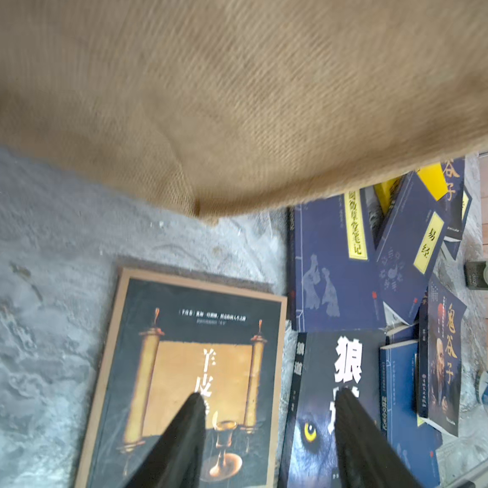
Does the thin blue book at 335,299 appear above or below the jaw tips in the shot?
above

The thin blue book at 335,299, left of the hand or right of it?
right

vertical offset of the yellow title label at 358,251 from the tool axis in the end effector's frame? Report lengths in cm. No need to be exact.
8 down

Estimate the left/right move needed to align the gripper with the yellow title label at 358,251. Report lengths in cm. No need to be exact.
11 to the right

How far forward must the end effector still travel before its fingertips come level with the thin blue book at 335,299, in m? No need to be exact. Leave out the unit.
0.19

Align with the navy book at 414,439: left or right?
right

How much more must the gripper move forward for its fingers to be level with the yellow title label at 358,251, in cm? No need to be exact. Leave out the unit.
24

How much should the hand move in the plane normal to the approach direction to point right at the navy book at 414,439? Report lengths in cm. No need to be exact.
20 to the right; 31 down

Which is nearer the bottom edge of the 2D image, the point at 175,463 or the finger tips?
the point at 175,463

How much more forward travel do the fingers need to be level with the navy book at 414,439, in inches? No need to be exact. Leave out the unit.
7

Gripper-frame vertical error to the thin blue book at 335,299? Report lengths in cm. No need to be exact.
11 down

